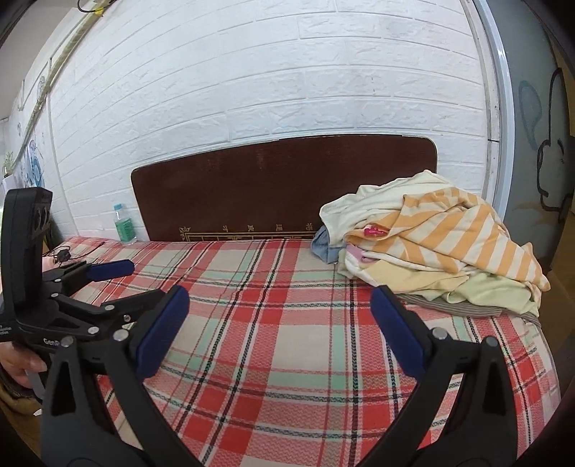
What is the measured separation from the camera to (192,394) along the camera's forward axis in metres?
0.226

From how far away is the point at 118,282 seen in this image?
495mm

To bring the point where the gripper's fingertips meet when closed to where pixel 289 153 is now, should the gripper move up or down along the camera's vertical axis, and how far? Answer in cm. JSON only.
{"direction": "up", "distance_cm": 19.2}

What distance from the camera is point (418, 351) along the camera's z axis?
58 mm

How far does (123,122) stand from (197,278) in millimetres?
557

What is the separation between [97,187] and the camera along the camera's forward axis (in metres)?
0.679

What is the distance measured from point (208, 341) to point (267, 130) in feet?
1.452

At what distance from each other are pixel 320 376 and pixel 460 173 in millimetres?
530

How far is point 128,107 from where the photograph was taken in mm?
501

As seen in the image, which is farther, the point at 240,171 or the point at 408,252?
the point at 240,171

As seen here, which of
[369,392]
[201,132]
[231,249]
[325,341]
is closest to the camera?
[369,392]

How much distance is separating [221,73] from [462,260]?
23.94 inches

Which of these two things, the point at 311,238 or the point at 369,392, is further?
the point at 311,238

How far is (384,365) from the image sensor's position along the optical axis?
0.216m

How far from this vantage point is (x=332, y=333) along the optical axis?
289 mm

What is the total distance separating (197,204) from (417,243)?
20.59 inches

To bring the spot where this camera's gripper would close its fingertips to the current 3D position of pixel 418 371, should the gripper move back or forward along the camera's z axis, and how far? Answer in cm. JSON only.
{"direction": "back", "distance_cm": 7.5}

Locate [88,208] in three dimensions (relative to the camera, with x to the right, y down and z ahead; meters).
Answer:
(-0.896, -0.085, 0.753)

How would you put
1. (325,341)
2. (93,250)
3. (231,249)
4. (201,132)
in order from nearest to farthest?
(325,341)
(201,132)
(231,249)
(93,250)

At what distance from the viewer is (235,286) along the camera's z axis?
437 millimetres

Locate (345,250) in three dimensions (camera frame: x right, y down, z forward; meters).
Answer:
(0.119, 0.043, 0.383)

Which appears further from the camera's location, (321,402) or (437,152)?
(437,152)

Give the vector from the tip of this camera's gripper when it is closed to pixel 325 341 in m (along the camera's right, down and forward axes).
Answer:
(0.064, 0.127, 0.152)

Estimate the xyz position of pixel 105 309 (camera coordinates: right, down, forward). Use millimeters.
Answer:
(-126, 60, 116)

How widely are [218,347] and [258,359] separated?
0.072 m

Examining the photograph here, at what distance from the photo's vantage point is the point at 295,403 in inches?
7.99

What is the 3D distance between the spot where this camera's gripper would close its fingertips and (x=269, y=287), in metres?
0.299
